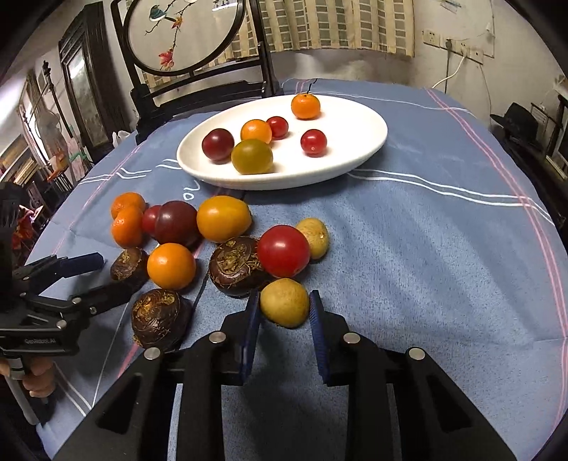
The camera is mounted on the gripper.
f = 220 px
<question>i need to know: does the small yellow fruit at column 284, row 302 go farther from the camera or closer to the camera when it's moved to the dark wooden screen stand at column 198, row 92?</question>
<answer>Farther.</answer>
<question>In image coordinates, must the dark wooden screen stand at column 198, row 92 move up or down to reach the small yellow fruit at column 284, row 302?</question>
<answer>Down.</answer>
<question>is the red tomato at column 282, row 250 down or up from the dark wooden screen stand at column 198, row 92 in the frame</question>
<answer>Down.</answer>
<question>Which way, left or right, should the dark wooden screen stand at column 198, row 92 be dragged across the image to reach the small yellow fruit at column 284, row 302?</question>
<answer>Right.</answer>
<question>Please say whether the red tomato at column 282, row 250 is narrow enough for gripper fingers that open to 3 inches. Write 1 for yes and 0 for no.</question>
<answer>1</answer>
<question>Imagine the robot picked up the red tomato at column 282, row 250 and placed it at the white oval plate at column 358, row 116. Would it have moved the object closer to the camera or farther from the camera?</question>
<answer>Farther.</answer>
